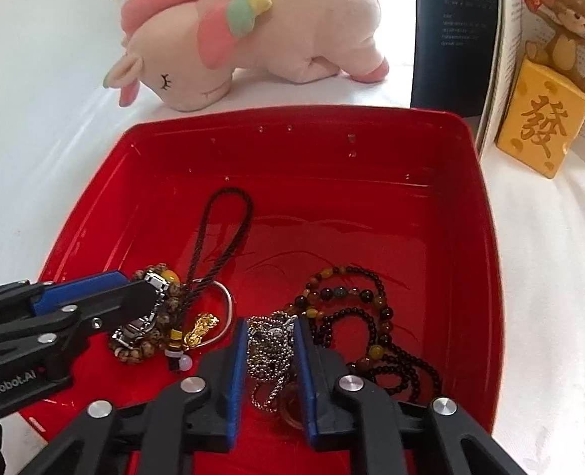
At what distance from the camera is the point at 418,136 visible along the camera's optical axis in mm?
174

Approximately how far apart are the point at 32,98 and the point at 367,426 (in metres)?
1.260

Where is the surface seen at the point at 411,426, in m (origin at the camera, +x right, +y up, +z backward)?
(0.032, -0.049, -0.065)

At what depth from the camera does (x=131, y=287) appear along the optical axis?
13.1 cm

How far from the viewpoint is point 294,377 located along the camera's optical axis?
0.151 meters

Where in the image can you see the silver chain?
(267, 355)

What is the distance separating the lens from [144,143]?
0.743 ft

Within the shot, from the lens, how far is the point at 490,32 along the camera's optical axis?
16.9 cm

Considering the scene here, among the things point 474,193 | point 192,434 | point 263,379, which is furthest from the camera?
point 263,379

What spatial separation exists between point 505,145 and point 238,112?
0.225m

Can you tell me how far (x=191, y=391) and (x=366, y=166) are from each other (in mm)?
182

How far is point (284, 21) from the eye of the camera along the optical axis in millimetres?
232

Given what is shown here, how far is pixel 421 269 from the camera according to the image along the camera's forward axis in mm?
180

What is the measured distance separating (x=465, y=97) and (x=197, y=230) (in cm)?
25.8

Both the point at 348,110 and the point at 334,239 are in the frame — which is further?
the point at 334,239

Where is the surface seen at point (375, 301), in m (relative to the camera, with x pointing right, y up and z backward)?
(0.047, -0.036, -0.167)

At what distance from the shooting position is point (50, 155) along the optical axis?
0.392 meters
